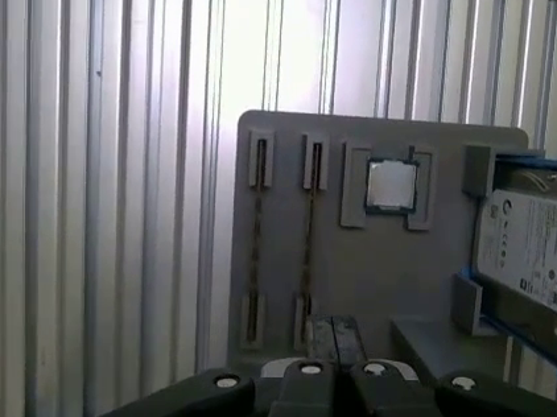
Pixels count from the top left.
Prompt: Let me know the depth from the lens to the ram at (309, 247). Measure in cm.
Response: Roughly 36.0 cm.

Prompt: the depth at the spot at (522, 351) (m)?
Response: That's 0.390 m.

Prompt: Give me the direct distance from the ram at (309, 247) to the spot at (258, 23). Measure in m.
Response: 0.156 m

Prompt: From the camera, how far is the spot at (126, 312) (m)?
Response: Around 0.372 m.

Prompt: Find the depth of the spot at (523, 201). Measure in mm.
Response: I'd say 305 mm.

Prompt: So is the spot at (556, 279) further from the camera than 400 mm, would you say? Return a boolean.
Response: False

